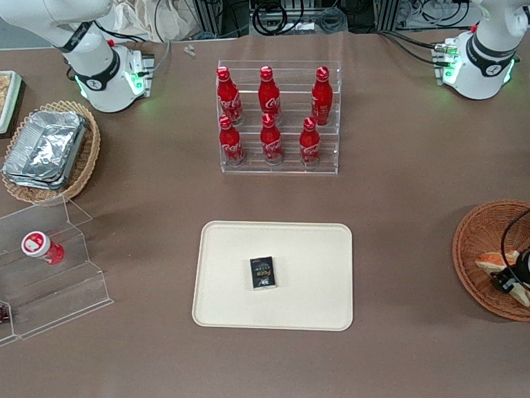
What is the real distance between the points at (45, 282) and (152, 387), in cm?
37.9
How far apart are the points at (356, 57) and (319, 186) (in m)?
0.42
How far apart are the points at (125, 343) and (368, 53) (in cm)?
102.1
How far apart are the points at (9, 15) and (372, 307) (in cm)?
102.4
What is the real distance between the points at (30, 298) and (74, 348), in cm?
17.3
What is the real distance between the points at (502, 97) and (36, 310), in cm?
131.5
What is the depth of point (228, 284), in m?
1.08
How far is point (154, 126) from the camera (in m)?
1.27
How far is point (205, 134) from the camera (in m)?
1.25
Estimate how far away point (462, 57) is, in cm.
119.3
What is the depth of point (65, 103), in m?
1.24
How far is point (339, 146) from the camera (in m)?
1.21
